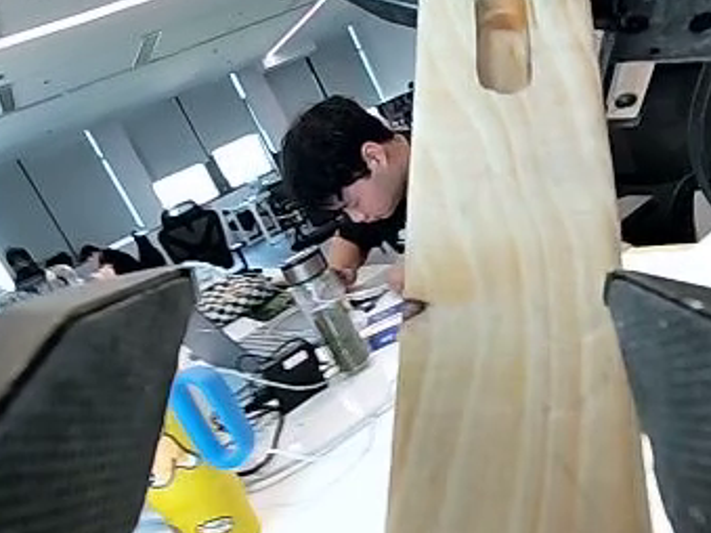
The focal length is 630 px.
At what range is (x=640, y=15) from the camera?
167 mm

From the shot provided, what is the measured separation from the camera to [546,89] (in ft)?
0.443

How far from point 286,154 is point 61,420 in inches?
40.21

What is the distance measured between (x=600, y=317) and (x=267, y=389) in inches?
30.66

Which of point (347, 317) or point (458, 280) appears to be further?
point (347, 317)

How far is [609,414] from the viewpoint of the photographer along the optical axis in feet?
0.350

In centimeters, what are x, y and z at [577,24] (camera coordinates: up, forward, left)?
(5.6, 14.1, -5.1)

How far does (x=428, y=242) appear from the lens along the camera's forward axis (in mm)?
126

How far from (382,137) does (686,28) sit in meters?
0.933

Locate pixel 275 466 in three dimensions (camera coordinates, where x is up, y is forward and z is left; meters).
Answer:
(-0.227, 0.735, 0.089)

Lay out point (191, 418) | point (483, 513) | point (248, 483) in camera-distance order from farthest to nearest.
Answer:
point (248, 483)
point (191, 418)
point (483, 513)

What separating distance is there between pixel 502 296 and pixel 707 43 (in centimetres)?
11.5

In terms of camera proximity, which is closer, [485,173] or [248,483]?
[485,173]

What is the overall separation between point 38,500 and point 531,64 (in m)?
0.124

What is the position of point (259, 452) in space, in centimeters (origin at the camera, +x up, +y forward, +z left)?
(-22.4, 78.4, 11.5)

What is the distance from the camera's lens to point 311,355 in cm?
87.1

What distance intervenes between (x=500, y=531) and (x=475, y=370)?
2.6 cm

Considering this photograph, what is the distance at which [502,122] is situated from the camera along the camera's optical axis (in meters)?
0.134

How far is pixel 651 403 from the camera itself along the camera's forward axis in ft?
0.274

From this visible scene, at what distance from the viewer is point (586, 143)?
0.129 m

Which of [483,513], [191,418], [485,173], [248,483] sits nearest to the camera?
[483,513]

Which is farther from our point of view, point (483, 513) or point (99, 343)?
point (483, 513)

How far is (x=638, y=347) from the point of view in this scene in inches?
3.37
